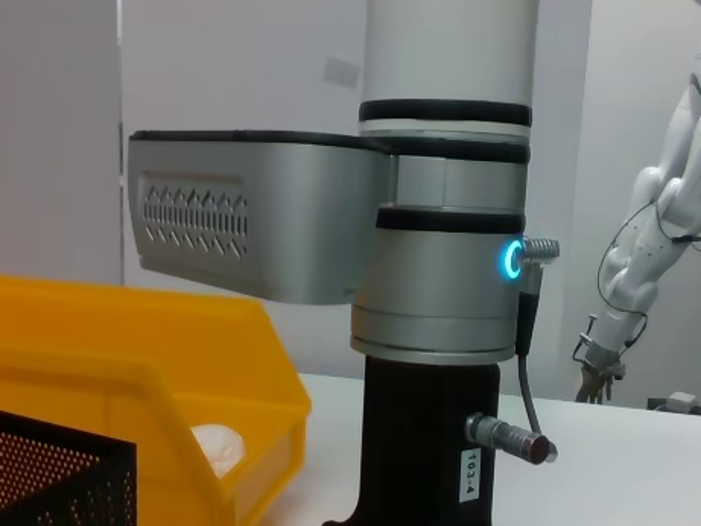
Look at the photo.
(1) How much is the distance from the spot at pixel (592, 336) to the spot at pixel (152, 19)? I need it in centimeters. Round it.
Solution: ~146 cm
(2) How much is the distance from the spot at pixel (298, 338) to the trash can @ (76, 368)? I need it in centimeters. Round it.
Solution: ~44 cm
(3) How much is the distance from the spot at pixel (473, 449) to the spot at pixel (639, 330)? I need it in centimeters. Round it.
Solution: ~177 cm
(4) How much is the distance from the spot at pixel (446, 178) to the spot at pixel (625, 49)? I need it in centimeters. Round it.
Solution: ~233 cm
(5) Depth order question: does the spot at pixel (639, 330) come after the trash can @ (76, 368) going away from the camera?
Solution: yes
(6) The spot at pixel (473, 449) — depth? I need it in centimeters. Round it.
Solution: ~30 cm
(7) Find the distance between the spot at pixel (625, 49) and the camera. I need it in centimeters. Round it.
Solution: ~244 cm
